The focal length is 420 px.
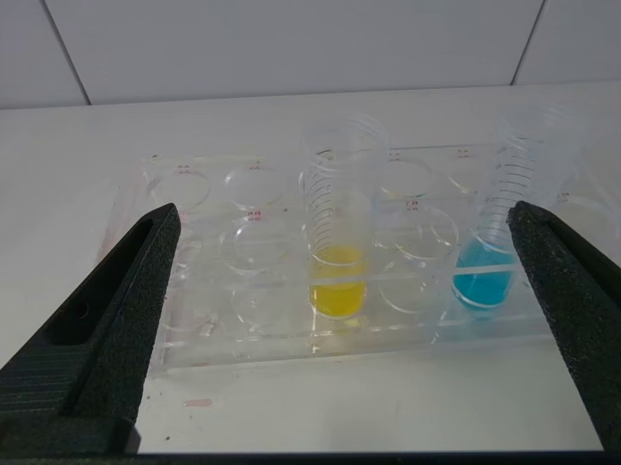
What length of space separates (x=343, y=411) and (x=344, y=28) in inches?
11.54

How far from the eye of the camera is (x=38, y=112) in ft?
1.224

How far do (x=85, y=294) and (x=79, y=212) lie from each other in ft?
0.821

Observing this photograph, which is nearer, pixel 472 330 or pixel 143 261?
pixel 143 261

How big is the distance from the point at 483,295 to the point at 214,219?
18.1 centimetres

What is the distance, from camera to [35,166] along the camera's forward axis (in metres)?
0.329

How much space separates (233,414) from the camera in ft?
0.686

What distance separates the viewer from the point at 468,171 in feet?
1.067

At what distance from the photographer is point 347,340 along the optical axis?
0.767ft

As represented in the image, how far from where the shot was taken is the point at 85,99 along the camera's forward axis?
0.377 meters

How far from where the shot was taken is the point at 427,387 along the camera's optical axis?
21.8 cm

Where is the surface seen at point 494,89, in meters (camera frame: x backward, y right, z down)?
(-0.396, 0.177, -0.138)

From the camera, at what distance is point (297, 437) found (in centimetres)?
20.2

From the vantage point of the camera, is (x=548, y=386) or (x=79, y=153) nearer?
(x=548, y=386)

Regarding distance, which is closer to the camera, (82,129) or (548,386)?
(548,386)

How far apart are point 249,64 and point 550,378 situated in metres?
0.322

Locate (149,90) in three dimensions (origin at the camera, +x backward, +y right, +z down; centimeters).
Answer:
(-37.4, -14.5, -12.8)
